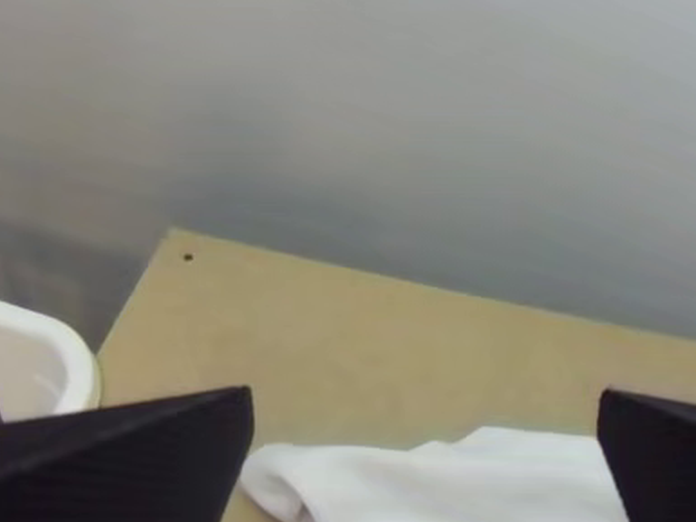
Which lies at a shorter distance from the camera: the surface at (x=635, y=483) or the surface at (x=472, y=40)?
surface at (x=635, y=483)

Which lies at a shorter distance from the camera: the surface at (x=545, y=226) or the surface at (x=24, y=183)?
surface at (x=545, y=226)

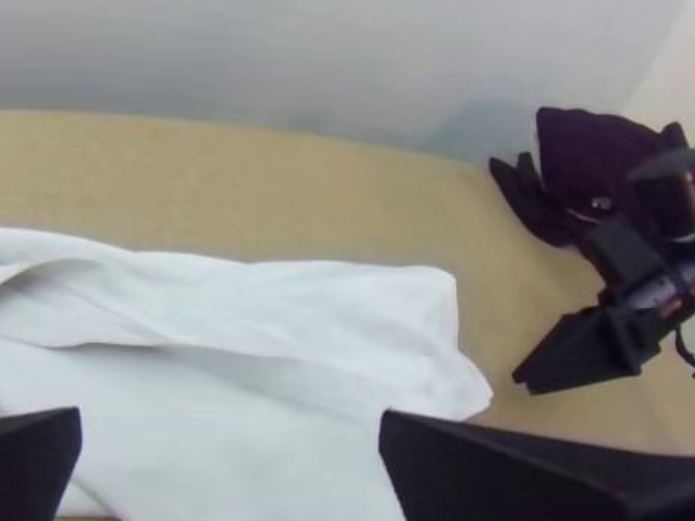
Which lies at a shorter distance from the camera: the surface at (x=349, y=467) or the surface at (x=438, y=292)?
surface at (x=349, y=467)

Which lies at a shorter distance from the camera: the surface at (x=537, y=27) or the surface at (x=207, y=373)?
surface at (x=207, y=373)

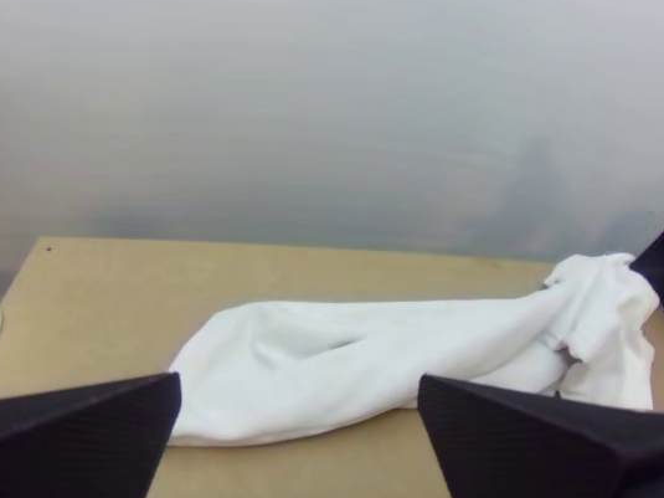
Which lies at a shorter distance from the camera: the surface at (x=600, y=216) or the surface at (x=524, y=358)?
surface at (x=524, y=358)

Which lies at a shorter distance from the camera: the surface at (x=580, y=157) or the surface at (x=161, y=400)?
surface at (x=161, y=400)

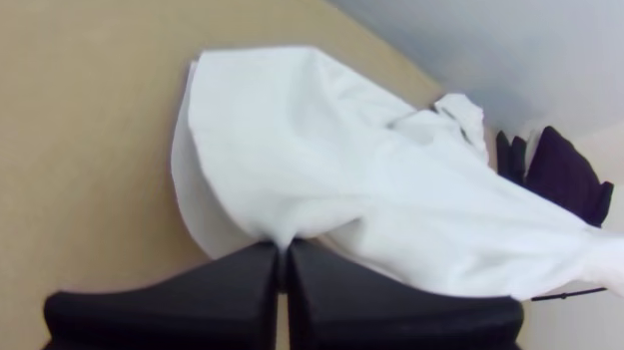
Which lies at a shorter distance from the camera: the surface at (x=146, y=160) or the surface at (x=179, y=52)?
surface at (x=146, y=160)

Which lies at a shorter distance from the camera: the surface at (x=173, y=47) or the surface at (x=58, y=121)?
surface at (x=58, y=121)

